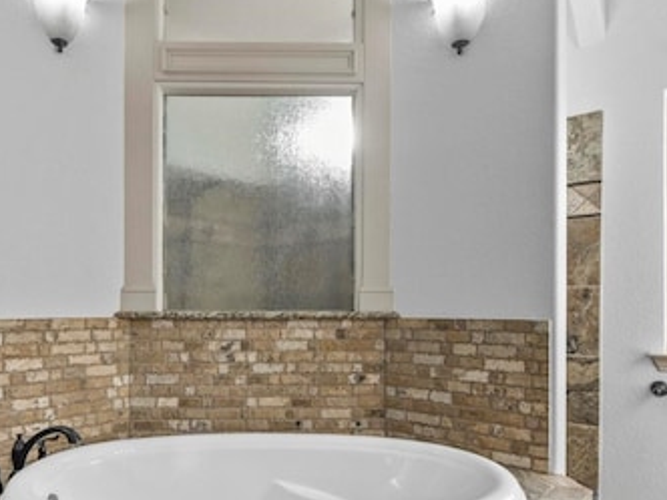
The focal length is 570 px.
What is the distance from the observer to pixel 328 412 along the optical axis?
85.6 inches

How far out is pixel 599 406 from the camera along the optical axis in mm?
2523

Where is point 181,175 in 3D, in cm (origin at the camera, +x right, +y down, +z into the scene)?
(-61, -29, 225)

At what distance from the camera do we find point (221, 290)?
223cm

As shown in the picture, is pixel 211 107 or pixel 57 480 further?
pixel 211 107

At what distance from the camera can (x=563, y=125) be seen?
2.09m

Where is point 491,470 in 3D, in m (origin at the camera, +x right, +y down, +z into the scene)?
(0.43, 0.63, 1.63)

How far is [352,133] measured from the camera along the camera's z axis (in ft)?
7.71

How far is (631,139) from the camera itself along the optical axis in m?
2.56

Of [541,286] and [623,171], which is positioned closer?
[541,286]

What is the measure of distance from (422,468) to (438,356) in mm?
468

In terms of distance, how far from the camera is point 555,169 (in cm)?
204

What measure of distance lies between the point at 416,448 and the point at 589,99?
168 cm

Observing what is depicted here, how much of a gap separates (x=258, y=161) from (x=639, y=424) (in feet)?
6.10

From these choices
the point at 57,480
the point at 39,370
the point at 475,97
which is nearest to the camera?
the point at 57,480

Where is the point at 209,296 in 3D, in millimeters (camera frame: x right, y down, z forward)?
(-500, 188, 2222)

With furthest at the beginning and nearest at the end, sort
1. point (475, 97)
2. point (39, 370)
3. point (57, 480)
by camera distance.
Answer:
point (475, 97)
point (39, 370)
point (57, 480)

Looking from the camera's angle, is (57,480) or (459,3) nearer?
(57,480)

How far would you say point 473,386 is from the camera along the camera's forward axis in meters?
2.09

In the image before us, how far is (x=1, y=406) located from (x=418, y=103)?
186 centimetres

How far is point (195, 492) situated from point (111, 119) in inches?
55.7

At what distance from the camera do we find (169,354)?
2.11m

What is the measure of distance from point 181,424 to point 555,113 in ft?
5.60
